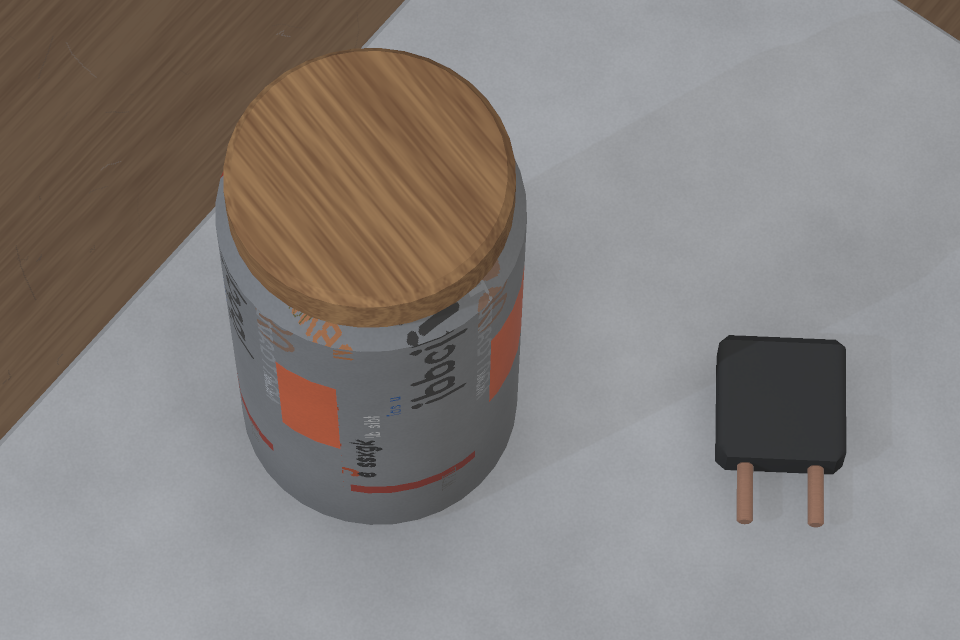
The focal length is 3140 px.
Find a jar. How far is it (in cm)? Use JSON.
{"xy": [374, 283], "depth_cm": 72.4}
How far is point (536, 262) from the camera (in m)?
0.88
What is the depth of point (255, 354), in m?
0.77
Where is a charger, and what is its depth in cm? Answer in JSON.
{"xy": [780, 413], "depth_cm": 84.6}
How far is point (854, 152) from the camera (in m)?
0.90
